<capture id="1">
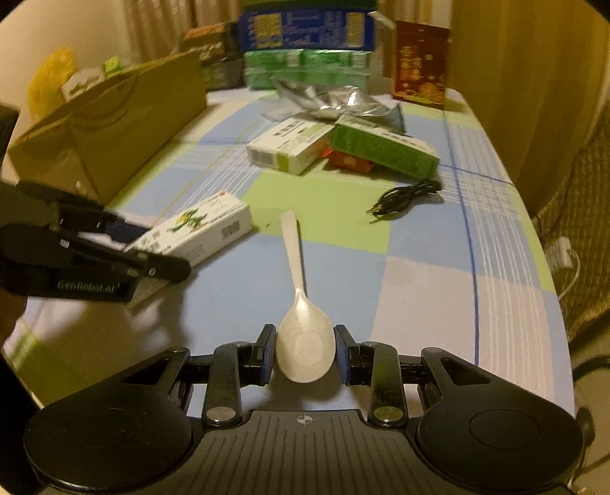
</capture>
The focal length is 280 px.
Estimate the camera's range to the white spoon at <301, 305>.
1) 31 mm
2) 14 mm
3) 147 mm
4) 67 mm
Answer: 3
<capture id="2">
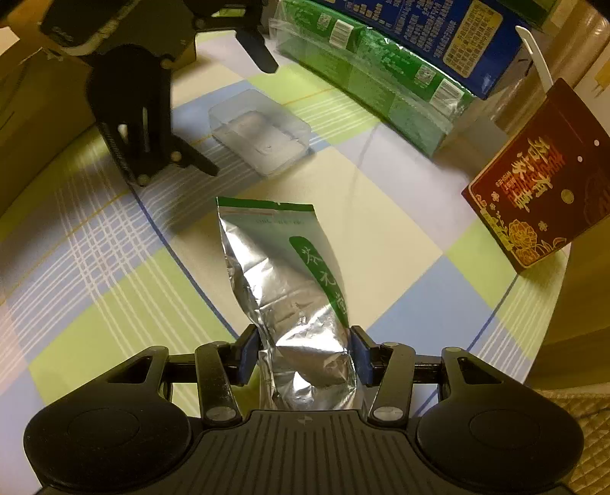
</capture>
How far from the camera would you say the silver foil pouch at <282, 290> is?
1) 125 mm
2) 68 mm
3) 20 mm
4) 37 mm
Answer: 1
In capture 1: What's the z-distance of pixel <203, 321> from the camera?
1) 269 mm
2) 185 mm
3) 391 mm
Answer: 2
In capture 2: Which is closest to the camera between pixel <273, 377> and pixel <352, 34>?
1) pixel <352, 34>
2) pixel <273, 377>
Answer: 2
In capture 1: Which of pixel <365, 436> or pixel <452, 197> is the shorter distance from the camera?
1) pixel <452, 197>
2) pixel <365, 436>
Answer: 2
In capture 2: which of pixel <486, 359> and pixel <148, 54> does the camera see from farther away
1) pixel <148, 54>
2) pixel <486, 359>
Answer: 2
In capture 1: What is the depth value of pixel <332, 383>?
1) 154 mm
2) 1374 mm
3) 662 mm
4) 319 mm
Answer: 1
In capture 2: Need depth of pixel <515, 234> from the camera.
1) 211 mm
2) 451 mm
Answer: 1
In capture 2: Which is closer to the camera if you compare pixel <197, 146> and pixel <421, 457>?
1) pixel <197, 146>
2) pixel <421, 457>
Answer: 2
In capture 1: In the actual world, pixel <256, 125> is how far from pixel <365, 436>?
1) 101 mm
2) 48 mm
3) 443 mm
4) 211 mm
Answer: 3
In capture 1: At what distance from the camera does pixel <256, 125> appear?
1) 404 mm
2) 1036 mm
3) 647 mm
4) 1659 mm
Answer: 1
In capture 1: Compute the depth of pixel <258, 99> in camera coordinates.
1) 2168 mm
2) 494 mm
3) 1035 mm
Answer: 2
